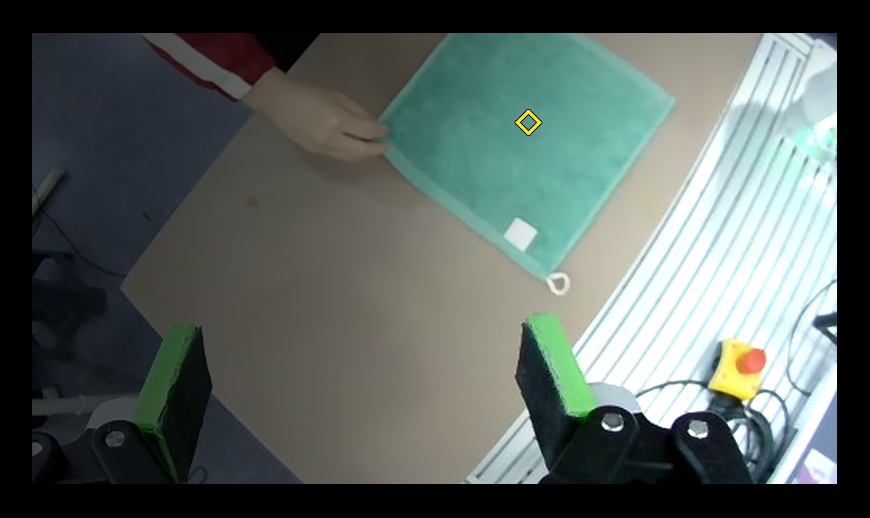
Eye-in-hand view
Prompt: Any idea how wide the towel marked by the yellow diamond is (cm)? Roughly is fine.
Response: 32

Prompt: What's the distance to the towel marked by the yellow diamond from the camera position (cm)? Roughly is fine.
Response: 76

